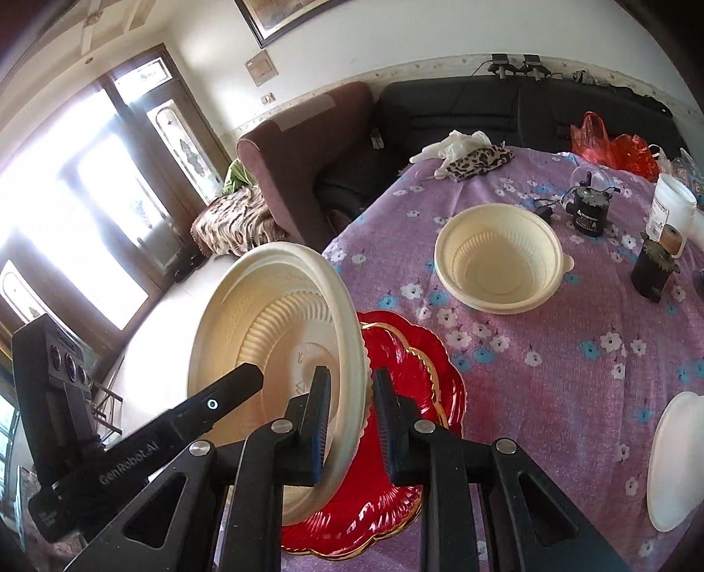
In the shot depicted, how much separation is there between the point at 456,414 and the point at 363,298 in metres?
0.195

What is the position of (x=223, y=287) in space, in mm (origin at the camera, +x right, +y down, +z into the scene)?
(-80, -10, 162)

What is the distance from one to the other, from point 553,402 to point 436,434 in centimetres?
19.3

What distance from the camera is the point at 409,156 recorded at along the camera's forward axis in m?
1.344

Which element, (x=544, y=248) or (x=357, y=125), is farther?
(x=357, y=125)

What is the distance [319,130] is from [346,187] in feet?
1.237

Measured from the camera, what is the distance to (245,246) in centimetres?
179.2

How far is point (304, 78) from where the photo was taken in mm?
1534

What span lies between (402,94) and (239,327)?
1.617 m

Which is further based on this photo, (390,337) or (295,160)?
(295,160)

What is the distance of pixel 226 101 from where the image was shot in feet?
6.667

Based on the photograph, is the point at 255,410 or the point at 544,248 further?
the point at 544,248

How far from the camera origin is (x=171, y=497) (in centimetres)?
4.6

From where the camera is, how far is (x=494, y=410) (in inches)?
7.83

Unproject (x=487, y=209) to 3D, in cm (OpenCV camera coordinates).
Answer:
(16.5, -11.1, 27.4)

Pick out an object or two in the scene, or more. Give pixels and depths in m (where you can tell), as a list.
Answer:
- white glove (453,143): 0.461 m
- dark jar (651,269)
- white plate (678,458)
- leopard pouch (480,161): 0.431 m
- red plates (374,502)
- white jar (671,207)

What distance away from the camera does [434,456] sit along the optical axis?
0.210 ft

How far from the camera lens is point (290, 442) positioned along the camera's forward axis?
7.3cm
